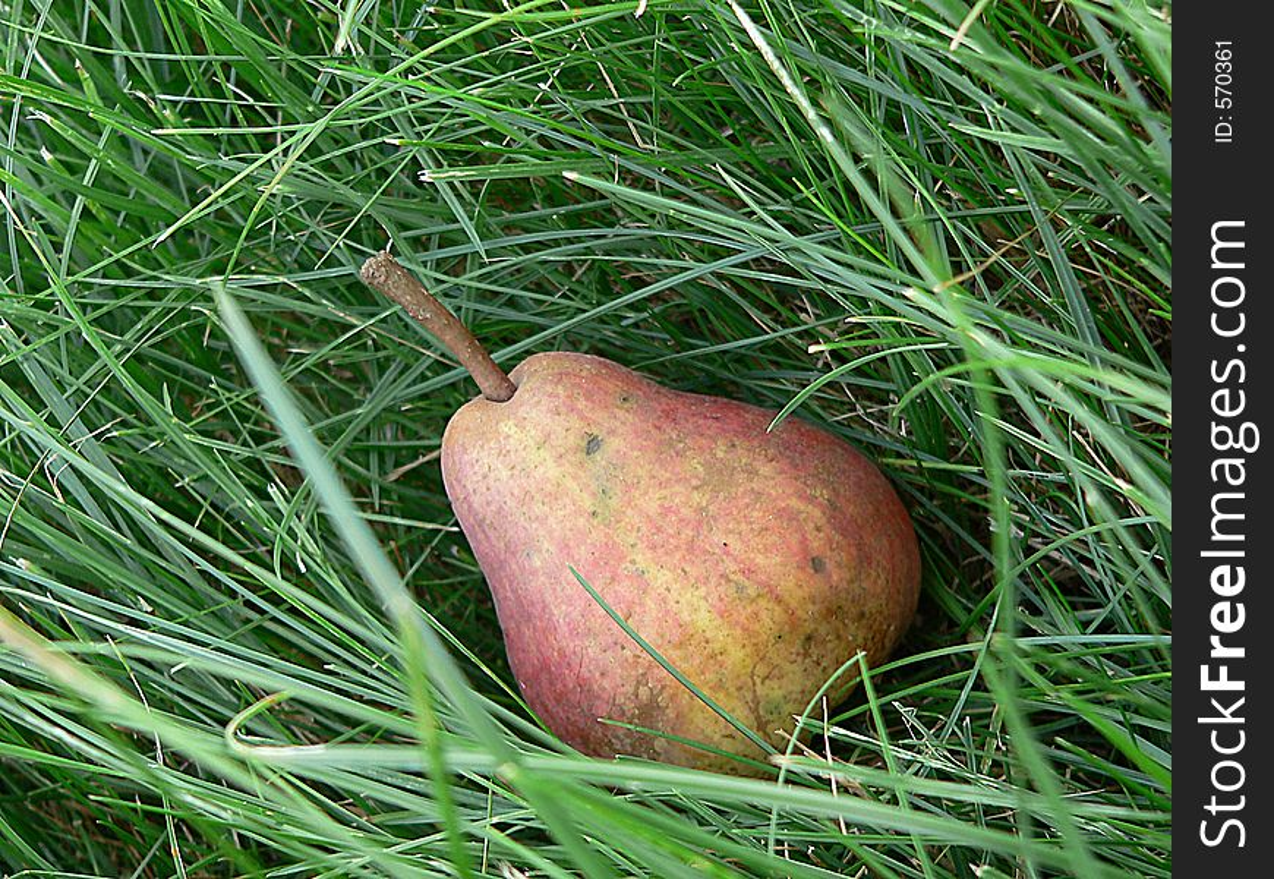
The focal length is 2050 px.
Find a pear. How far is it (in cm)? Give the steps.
Location: (667, 548)
Edge pixels: (363, 276), (877, 662)
Apparent size = √((877 − 363)² + (662 − 276)²) = 643 px
True size ≈ 10.8 cm
Depth = focal length × true size / apparent size = 2050 × 10.8 / 643 = 34.4 cm
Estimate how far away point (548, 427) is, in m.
0.350
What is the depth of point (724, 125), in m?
0.384
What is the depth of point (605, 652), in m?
0.339
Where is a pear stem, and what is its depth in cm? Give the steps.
Location: (438, 324)
Edge pixels: (371, 258), (511, 396)
Apparent size = √((511 − 371)² + (396 − 258)²) = 197 px
True size ≈ 3.4 cm
Depth = focal length × true size / apparent size = 2050 × 3.4 / 197 = 35.4 cm
